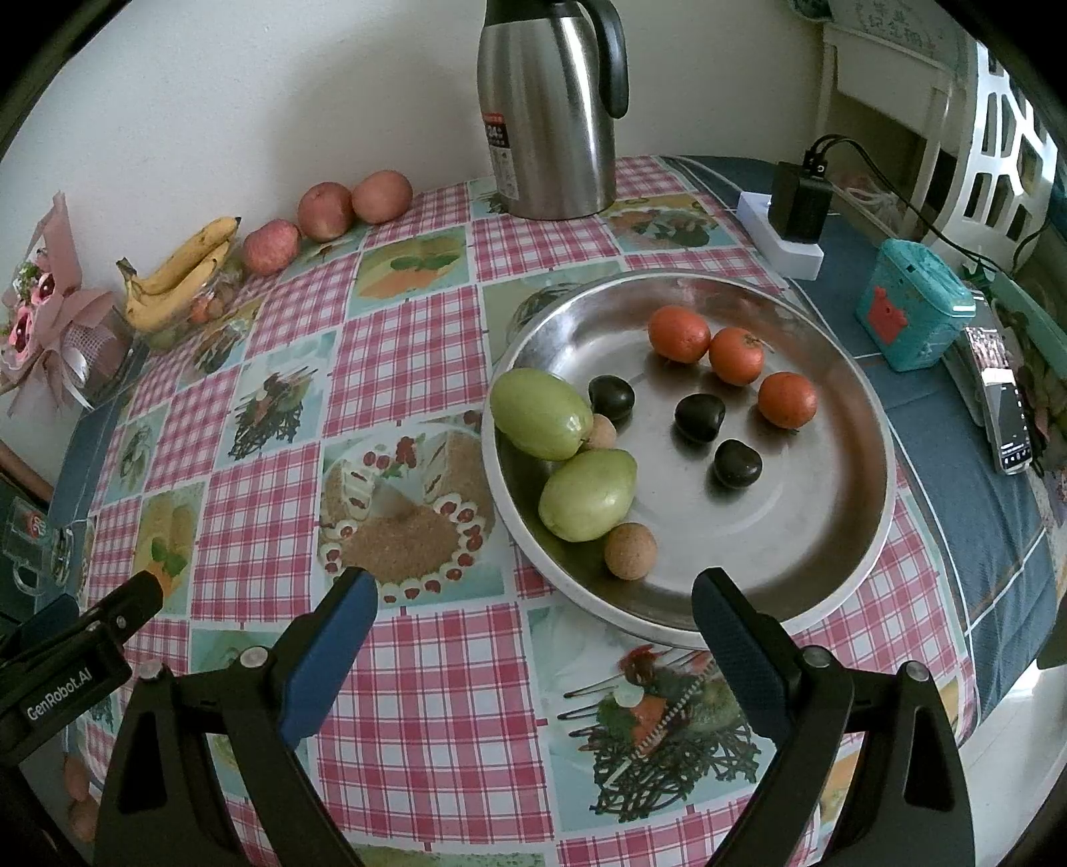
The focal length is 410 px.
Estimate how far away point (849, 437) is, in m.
0.192
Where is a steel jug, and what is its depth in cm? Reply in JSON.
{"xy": [547, 114], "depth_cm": 26.1}
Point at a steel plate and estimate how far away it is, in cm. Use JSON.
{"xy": [801, 534], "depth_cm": 18.4}
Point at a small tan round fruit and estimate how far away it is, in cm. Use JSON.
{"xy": [629, 551], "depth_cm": 17.8}
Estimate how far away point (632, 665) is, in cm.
16.9
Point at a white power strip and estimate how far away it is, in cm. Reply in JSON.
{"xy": [785, 249], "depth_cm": 26.4}
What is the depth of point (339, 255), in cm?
38.8
